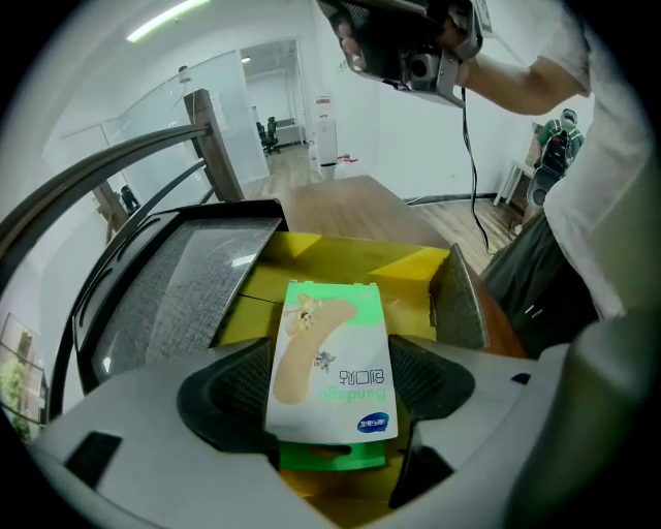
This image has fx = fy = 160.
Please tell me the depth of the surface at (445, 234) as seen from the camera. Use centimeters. I'd say 143.0 centimeters.
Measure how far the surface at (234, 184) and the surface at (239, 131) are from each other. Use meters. Approximately 2.494 meters.
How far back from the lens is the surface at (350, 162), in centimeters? Estimated at 160.6 centimeters.
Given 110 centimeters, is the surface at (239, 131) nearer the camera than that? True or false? false
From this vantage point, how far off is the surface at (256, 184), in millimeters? It's roughly 3018 millimeters from the lens.
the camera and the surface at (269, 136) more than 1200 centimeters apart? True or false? false
